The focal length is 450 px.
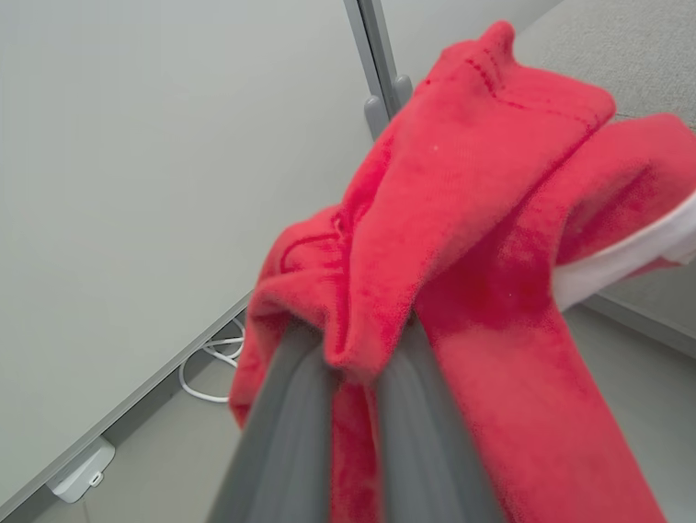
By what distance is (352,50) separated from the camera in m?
0.715

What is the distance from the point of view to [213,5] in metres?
0.551

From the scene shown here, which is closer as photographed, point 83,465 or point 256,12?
point 256,12

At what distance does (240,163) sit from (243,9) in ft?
0.692

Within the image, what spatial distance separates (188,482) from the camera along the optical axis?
0.668 metres

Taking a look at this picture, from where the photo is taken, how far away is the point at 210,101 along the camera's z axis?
60.2cm

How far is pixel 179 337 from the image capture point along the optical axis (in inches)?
28.55

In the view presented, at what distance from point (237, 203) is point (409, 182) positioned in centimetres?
63.6

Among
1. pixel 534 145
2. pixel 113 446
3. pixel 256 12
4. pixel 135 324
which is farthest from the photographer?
pixel 113 446

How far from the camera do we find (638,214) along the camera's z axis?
0.097 m

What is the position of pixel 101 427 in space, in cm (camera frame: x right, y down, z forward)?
(-36.8, 24.8, 70.1)

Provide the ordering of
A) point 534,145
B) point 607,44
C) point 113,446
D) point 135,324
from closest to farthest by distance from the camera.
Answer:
point 534,145
point 607,44
point 135,324
point 113,446

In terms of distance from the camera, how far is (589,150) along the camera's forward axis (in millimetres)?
97

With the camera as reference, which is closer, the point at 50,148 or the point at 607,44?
the point at 607,44

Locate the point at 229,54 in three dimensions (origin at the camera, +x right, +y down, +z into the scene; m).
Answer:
(-0.160, -0.279, 0.591)

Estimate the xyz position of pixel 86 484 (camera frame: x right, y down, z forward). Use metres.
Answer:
(-0.395, 0.338, 0.710)

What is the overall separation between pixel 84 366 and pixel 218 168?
331 mm

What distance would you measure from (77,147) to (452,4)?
2.273ft

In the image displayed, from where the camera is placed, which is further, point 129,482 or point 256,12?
point 129,482

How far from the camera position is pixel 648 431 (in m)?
0.514

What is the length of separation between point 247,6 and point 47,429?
0.642 meters

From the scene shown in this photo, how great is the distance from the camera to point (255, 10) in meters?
0.587

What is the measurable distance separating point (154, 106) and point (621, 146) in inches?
22.83
